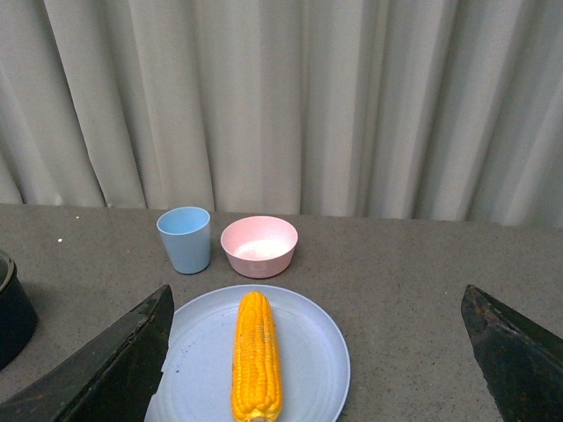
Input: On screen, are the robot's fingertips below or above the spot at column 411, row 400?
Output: above
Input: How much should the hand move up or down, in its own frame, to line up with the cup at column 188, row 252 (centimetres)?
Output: down: 23.8 cm
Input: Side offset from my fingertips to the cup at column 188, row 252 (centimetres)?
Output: left: 14.7 cm
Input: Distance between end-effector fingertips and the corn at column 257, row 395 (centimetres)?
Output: ~26.1 cm
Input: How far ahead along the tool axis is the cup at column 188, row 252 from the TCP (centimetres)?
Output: ~34.4 cm
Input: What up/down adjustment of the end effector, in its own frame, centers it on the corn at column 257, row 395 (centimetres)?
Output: down: 23.1 cm
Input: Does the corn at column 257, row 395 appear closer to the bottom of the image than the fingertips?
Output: yes
